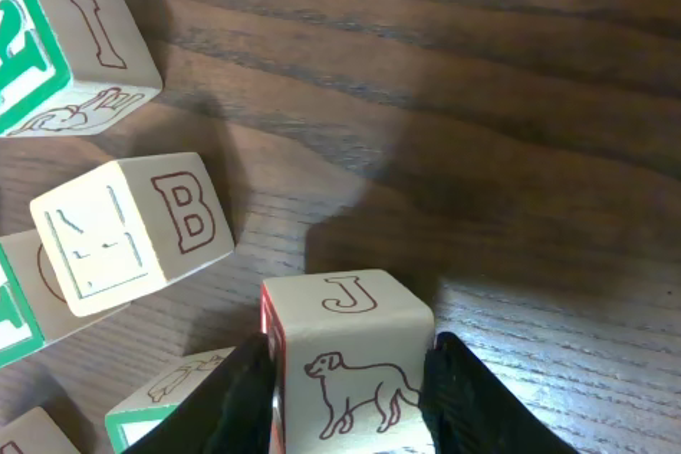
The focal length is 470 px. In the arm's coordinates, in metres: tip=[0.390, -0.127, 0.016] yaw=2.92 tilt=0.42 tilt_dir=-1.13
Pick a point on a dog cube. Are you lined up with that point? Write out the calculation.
Dog cube: pixel (42, 32)
Spot straight below the gripper: (341, 361)
Offset right in the image: about -0.068 m
Offset up in the image: about 0.068 m
Image right, in the arm's axes = (cos(yaw), sin(yaw)) = (cos(2.92), sin(2.92)) = (-0.976, 0.220)
Image up, in the arm's axes = (-sin(yaw), cos(yaw)) = (-0.220, -0.976)
Move = offset right * image right + offset up * image up = -0.068 * (-0.976, 0.220) + 0.068 * (-0.220, -0.976) = (0.051, -0.081) m
Target = tip + move = (0.390, -0.127) + (0.051, -0.081) = (0.441, -0.208) m
Distance to move = sqrt(0.051^2 + (-0.081)^2) = 0.096 m
Lined up (within 0.02 m)? 0.096 >= 0.02, so no
